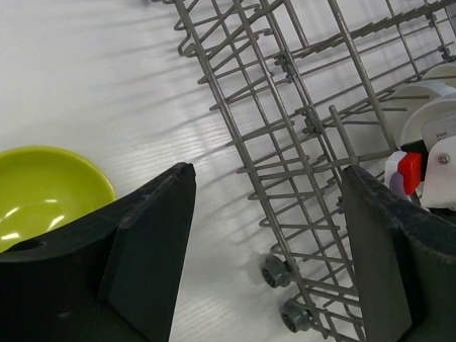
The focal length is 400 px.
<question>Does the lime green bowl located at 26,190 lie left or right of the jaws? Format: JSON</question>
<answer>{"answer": "left"}</answer>
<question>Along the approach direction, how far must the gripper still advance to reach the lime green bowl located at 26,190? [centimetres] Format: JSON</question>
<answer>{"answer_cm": 6.8}</answer>
